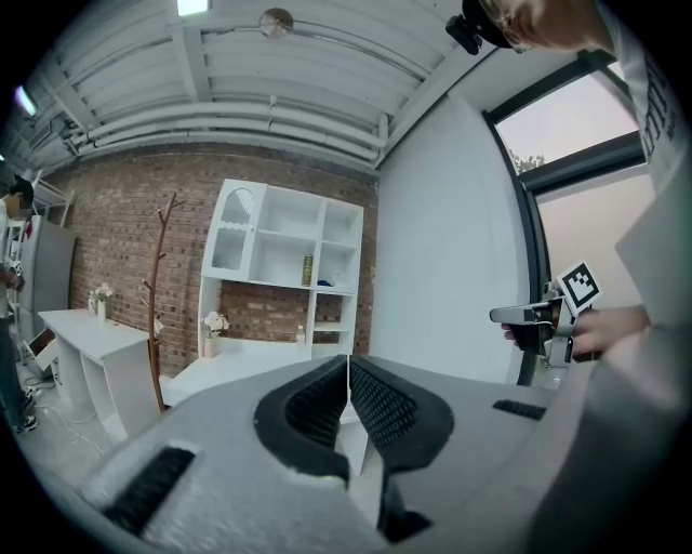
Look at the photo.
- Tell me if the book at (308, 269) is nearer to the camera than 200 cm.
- Yep
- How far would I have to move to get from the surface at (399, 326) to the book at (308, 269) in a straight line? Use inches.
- 29.8 in
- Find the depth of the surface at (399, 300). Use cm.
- 117.2 cm
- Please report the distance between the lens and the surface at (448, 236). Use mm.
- 831 mm
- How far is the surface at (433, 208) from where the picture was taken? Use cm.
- 94.7 cm
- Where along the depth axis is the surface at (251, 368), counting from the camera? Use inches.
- 31.7 in
